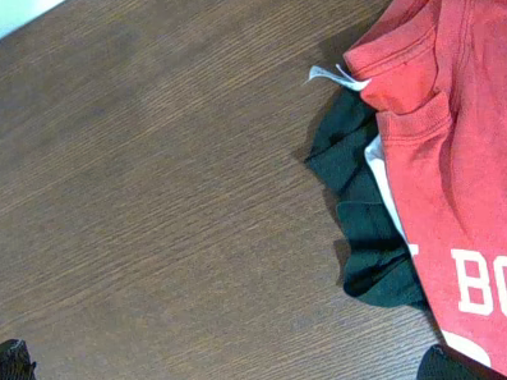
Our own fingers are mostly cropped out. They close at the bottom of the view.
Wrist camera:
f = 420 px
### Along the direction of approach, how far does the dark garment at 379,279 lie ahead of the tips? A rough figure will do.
around 17 centimetres

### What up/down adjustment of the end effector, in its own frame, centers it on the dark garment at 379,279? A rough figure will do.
down 9 centimetres

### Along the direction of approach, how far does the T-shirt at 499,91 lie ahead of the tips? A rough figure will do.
around 21 centimetres

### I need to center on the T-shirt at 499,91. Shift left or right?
right

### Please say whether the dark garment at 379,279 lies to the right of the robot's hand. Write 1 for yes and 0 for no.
1

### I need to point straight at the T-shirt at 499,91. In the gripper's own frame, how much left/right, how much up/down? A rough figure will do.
right 18 centimetres, then up 3 centimetres

